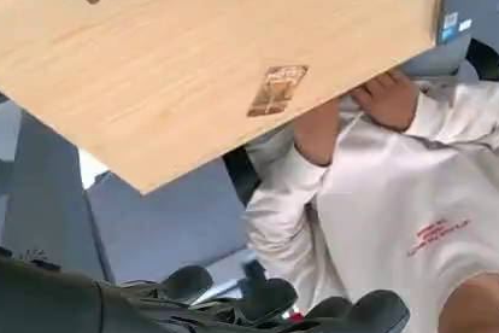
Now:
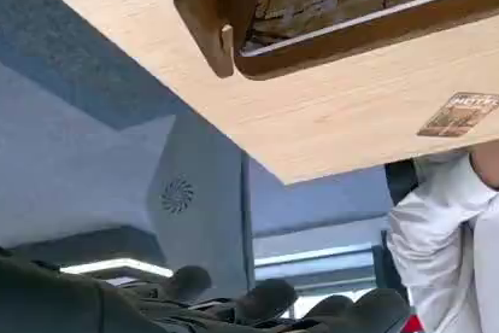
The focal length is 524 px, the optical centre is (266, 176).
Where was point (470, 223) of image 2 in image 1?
[312, 204]
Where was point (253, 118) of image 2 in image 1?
[101, 123]
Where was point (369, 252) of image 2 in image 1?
[235, 289]
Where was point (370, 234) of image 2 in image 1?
[231, 271]
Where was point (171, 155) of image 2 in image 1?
[12, 226]
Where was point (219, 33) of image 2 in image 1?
out of view
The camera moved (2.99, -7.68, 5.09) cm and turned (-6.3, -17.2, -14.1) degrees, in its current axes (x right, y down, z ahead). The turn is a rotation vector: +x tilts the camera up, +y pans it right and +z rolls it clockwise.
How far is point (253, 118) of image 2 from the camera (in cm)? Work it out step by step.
Match in image 1: (101, 123)
Lens distortion: small
Corrected for the turn = (101, 123) rotated by (6.3, 17.2, 14.1) degrees = (285, 49)
Disparity in y = 49 - 118 = -69 px
Pixels from centre = 49 - 176 = -127 px
Depth = (focal length × move down - pixels from centre × move ahead) / disparity = (524 × (-7.68) - (-127) × 5.09) / (-69) = (-4024.32 - (-646.43)) / (-69) = -3377.89 / (-69) = 49.0 cm
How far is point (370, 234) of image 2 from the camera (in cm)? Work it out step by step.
Match in image 1: (231, 271)
Lens distortion: small
Corrected for the turn = (231, 271) rotated by (6.3, 17.2, 14.1) degrees = (373, 222)
Disparity in y = 222 - 234 = -12 px
Pixels from centre = 222 - 176 = 46 px
Depth = (focal length × move down - pixels from centre × move ahead) / disparity = (524 × (-7.68) - 46 × 5.09) / (-12) = (-4024.32 - 234.14) / (-12) = -4258.46 / (-12) = 354.9 cm
